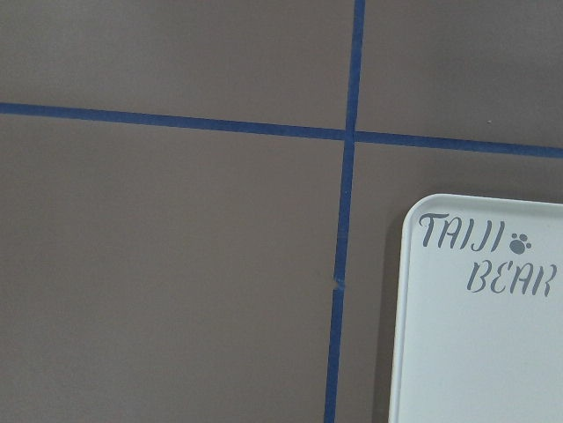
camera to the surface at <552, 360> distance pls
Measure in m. 0.367 meters or so.
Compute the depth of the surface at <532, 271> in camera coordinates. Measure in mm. Around 370 millimeters.
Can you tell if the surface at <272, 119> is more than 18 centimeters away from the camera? Yep
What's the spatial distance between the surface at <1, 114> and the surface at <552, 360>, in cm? It's about 54.9 centimeters.
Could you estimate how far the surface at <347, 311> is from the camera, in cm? The surface at <347, 311> sits about 37.0 centimeters away.
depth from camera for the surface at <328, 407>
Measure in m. That's 0.366 meters.
